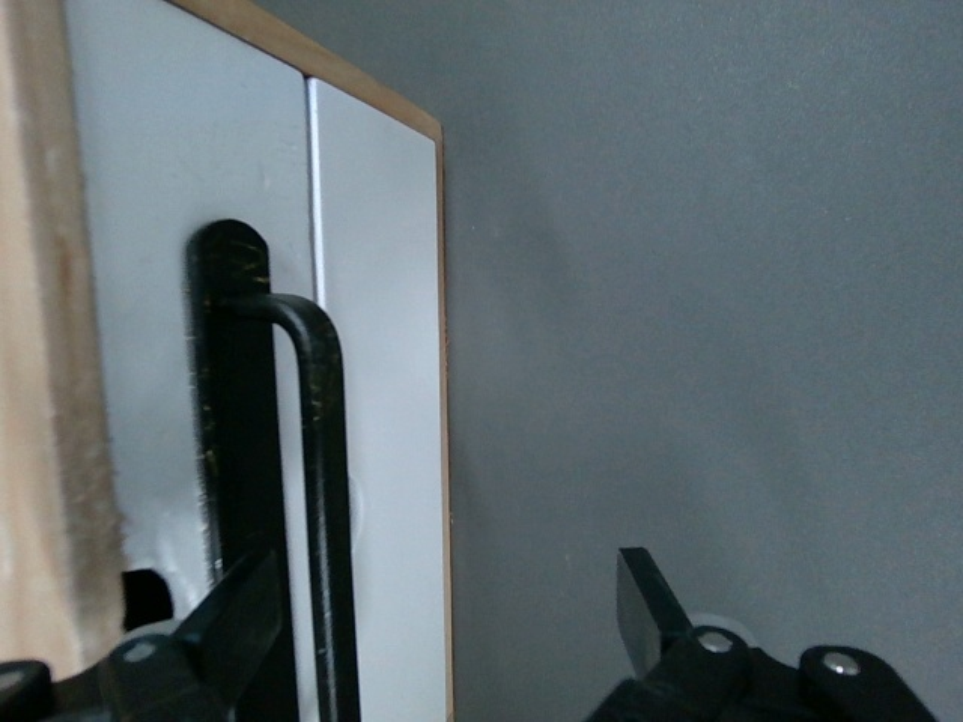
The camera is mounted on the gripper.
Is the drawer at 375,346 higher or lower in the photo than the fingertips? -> Higher.
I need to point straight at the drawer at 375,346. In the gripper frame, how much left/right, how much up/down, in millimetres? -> Left: 36 millimetres; up: 64 millimetres.
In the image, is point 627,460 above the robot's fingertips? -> Yes.
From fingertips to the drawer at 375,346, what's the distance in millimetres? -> 110 millimetres.
